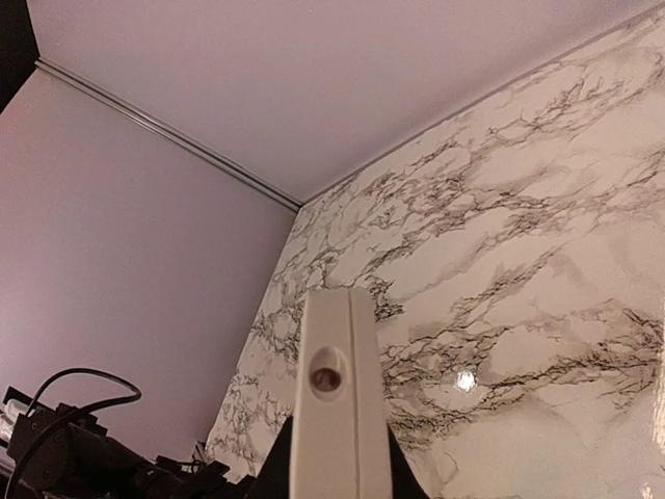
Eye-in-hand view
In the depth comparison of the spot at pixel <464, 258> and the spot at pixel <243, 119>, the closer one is the spot at pixel <464, 258>.
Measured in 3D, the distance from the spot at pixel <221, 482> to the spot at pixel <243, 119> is 742 mm.
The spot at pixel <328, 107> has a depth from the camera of 657 mm.
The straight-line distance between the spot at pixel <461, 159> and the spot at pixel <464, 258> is 160 mm.
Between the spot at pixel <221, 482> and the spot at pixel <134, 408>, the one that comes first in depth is the spot at pixel <221, 482>.
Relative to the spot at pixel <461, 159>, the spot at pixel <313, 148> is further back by 346 mm.
